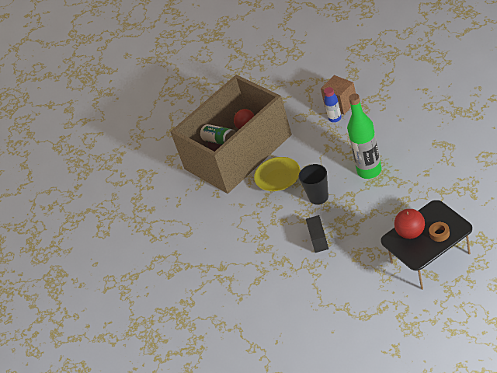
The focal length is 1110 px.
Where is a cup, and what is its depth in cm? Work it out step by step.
Position in the image: (314, 183)
Edges: (312, 164), (315, 203)
Span in pixels = sqrt((315 - 312)**2 + (203 - 164)**2) = 39 px
Actual span ~ 11.8 cm
Depth = focal length * actual span / span in pixels = 1110 * 11.8 / 39 = 335.8 cm
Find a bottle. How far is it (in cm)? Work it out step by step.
Position in the image: (363, 141)
Edges: (349, 138), (374, 133)
Span in pixels = sqrt((374 - 349)**2 + (138 - 133)**2) = 25 px
Actual span ~ 7.4 cm
Depth = focal length * actual span / span in pixels = 1110 * 7.4 / 25 = 328.6 cm
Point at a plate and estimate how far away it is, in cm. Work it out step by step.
Position in the image: (276, 174)
Edges: (255, 174), (298, 174)
Span in pixels = 298 - 255 = 43 px
Actual span ~ 13.6 cm
Depth = focal length * actual span / span in pixels = 1110 * 13.6 / 43 = 351.1 cm
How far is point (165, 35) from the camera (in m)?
4.055
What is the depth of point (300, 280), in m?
3.130
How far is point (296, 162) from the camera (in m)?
3.421
